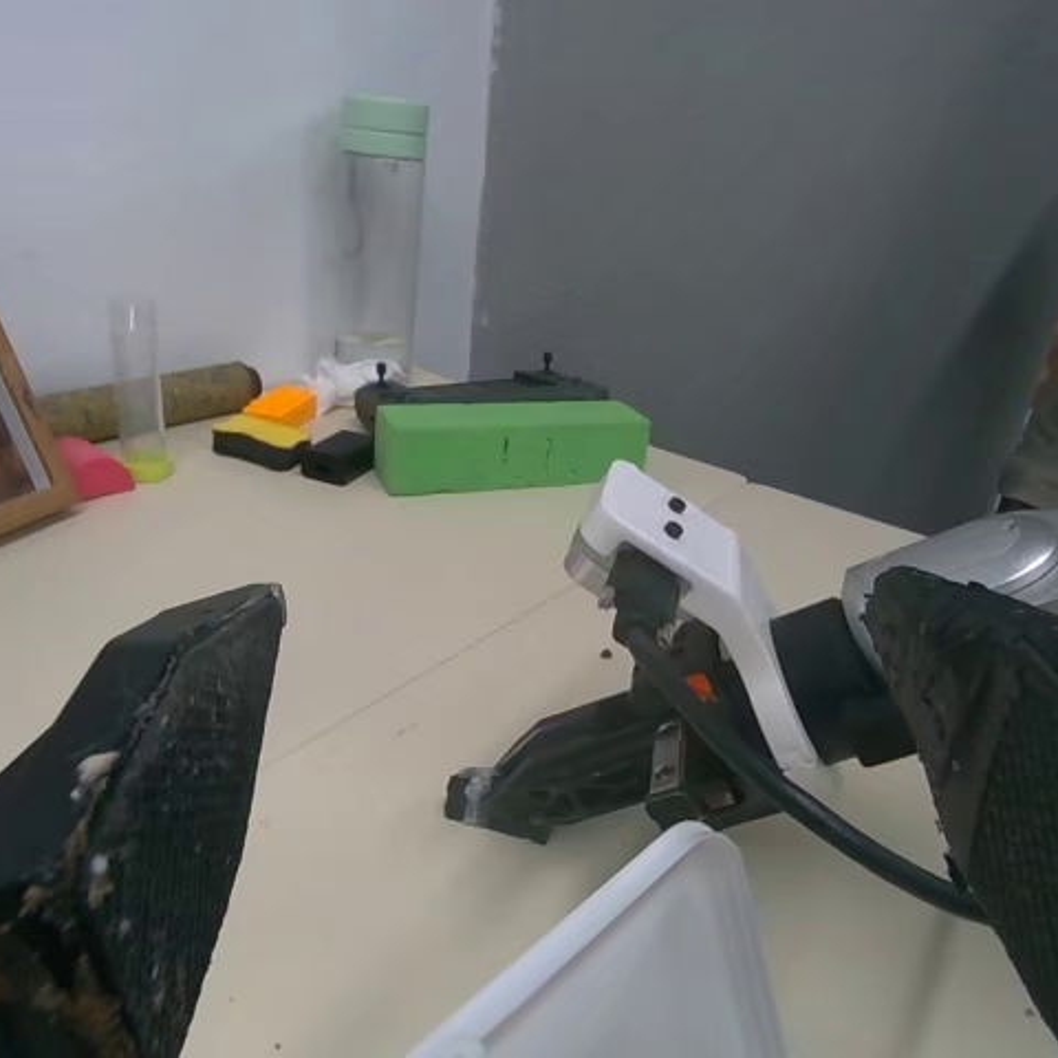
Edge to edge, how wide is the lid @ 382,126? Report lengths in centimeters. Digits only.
4.4
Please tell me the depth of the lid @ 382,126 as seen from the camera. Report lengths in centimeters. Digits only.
68.2
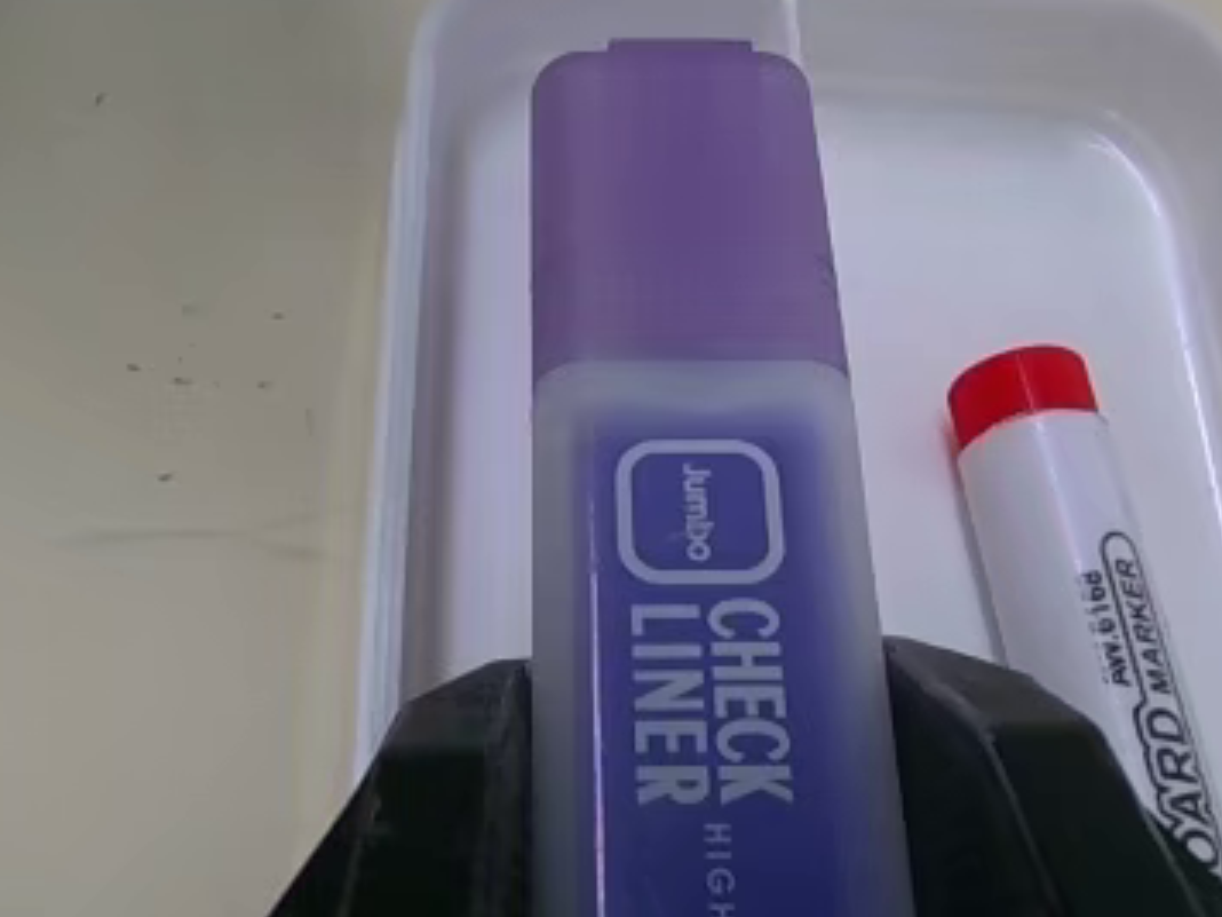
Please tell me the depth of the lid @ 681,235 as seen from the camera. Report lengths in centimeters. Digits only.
10.5
